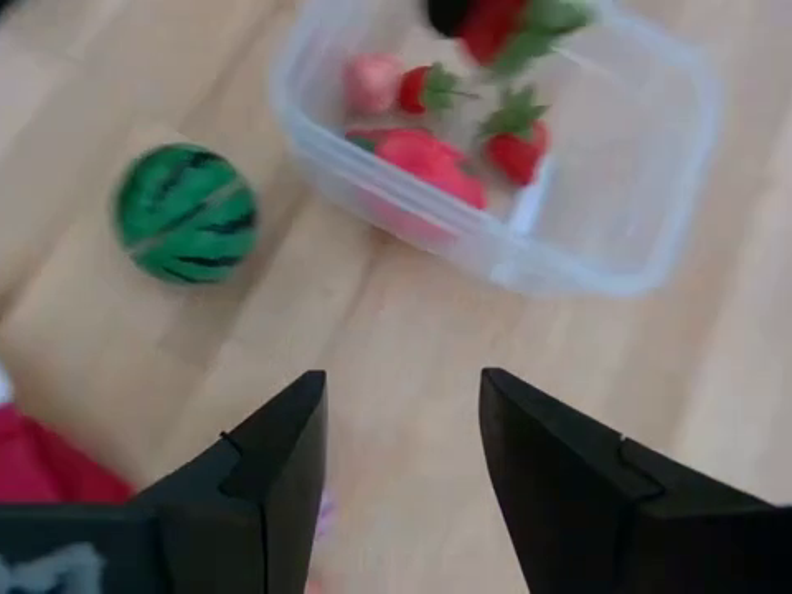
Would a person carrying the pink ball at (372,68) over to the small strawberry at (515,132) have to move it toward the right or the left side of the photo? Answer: Right.
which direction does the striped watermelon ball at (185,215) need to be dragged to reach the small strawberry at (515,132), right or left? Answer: Right.
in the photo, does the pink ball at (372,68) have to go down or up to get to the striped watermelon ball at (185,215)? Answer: Down.
